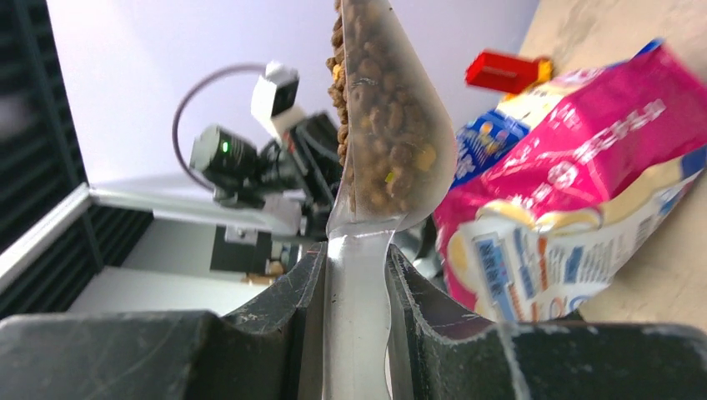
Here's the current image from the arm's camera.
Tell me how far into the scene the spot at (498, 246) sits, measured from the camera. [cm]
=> 34.4 centimeters
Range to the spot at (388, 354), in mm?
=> 109 millimeters
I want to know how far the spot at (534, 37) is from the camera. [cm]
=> 66.8 centimeters
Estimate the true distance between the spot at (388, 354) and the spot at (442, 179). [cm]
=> 5.8 centimeters
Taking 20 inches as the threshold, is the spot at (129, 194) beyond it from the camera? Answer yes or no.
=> yes
